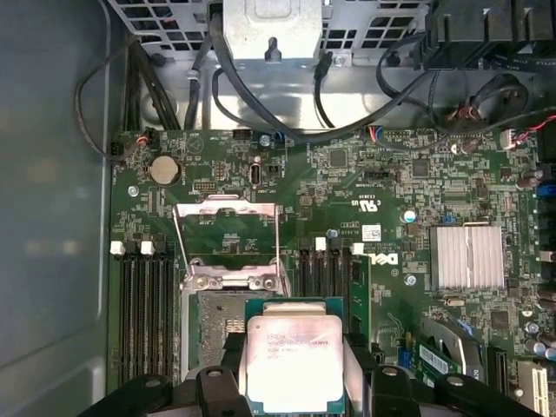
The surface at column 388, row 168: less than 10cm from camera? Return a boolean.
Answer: false
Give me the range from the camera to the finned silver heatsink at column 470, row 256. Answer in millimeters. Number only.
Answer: 227
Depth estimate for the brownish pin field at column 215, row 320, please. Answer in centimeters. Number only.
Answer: 24
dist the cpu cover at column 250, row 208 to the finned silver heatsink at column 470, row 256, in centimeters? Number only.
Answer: 15
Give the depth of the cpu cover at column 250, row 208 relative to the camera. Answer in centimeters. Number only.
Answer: 24
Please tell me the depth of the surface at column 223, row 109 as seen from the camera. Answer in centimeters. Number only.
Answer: 26
